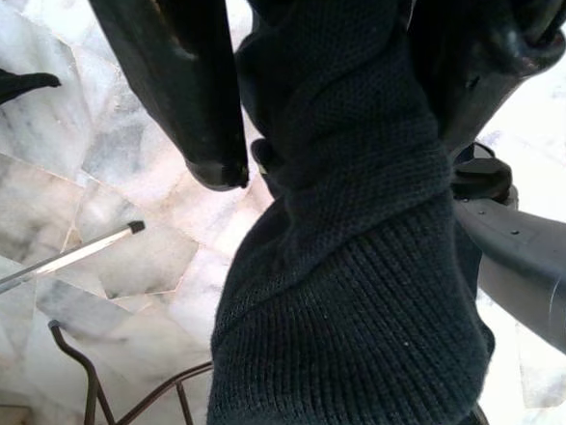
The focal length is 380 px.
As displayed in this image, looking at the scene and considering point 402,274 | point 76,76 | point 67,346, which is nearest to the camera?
point 402,274

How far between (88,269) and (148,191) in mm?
269

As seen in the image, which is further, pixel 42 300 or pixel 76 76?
pixel 42 300

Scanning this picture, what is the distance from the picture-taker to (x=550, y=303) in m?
0.23

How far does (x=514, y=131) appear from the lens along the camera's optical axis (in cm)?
70.0

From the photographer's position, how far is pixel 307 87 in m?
0.07

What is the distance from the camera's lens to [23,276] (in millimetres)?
723

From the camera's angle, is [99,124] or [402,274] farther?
[99,124]

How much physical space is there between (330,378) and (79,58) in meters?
0.87

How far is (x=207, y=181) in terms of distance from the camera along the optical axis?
9.5 cm

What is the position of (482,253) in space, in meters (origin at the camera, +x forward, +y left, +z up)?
(0.302, -0.160, -0.033)

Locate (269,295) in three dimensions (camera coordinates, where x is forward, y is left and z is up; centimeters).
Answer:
(6.9, 0.3, -1.5)

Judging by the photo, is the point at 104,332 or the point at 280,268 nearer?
the point at 280,268

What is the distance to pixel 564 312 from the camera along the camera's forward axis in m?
0.23

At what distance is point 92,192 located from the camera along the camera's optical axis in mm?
851

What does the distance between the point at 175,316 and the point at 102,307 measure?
18.7cm

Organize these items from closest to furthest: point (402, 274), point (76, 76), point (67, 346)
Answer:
point (402, 274) → point (76, 76) → point (67, 346)

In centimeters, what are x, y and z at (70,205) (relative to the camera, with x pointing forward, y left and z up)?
(86.5, 48.7, 1.6)

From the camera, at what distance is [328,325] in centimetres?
6.4

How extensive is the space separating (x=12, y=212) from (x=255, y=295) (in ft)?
3.39

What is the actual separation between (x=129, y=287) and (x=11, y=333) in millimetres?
407

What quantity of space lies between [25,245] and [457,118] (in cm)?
108.4

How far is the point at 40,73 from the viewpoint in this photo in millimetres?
713
